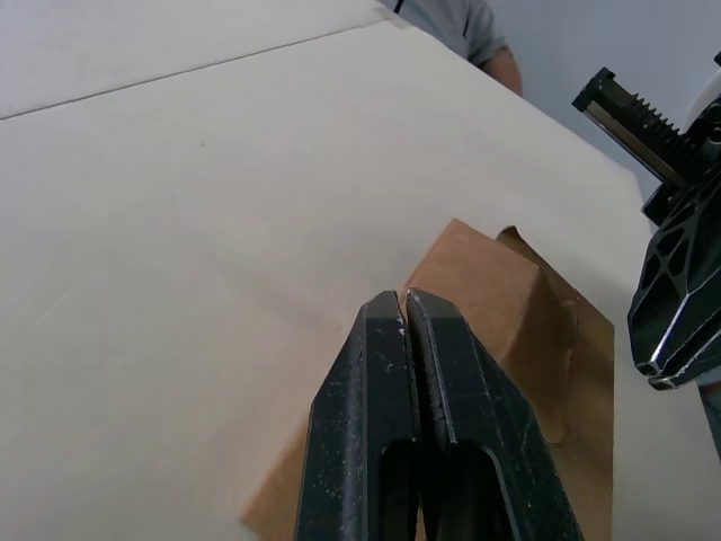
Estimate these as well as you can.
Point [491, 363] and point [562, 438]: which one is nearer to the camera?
Point [491, 363]
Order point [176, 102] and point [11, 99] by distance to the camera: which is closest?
Point [11, 99]
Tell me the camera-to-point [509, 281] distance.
Around 5.2 inches
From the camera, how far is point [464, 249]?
Around 5.2 inches
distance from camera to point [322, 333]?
Around 7.0 inches
